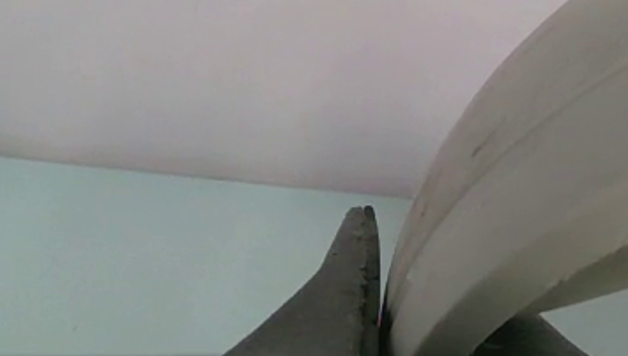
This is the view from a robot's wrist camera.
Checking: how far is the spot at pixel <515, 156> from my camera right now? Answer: about 7.3 cm
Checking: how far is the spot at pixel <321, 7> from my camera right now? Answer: about 58.5 cm
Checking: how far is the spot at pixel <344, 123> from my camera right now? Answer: about 65.0 cm
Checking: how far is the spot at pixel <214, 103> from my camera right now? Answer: about 65.6 cm
